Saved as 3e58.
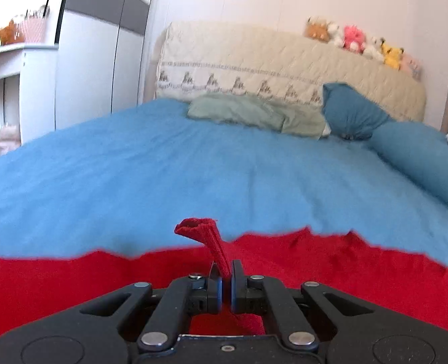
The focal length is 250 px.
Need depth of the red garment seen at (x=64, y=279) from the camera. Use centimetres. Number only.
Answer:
17.5
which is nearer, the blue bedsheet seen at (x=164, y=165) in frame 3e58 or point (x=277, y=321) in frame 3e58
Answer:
point (x=277, y=321) in frame 3e58
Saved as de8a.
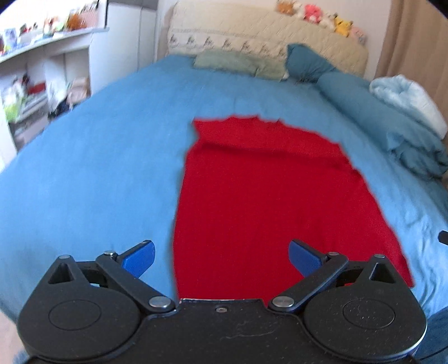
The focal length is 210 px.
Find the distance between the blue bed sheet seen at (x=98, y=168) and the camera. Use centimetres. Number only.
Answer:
35.2
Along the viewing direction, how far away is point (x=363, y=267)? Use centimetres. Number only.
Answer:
7.8
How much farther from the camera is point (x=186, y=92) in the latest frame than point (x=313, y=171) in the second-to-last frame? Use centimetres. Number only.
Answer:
16.3
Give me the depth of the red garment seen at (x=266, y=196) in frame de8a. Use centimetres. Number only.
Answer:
36.2
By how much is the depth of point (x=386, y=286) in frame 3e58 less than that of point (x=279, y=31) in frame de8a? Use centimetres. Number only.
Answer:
106.6
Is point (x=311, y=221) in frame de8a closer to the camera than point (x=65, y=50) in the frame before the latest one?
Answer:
Yes.
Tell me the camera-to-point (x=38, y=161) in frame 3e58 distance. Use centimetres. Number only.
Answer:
38.5
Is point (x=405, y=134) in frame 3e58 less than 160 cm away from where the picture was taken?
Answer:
Yes.
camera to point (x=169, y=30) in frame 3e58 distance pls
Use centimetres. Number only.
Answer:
135.4
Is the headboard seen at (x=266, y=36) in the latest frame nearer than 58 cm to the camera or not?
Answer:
No.
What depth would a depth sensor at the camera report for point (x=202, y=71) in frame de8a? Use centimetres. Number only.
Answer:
110.3
